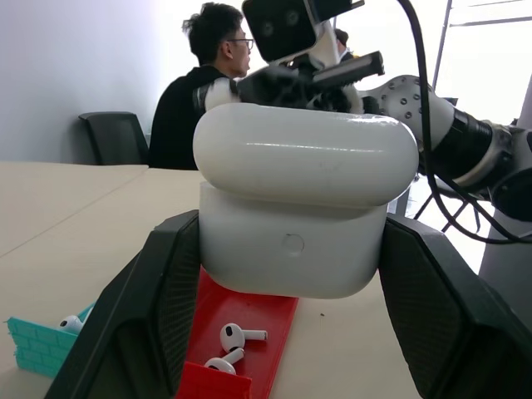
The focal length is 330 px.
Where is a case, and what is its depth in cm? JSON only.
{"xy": [303, 200], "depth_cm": 8.0}
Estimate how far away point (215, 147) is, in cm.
7.8
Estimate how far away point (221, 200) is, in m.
0.086
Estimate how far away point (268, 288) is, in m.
0.089
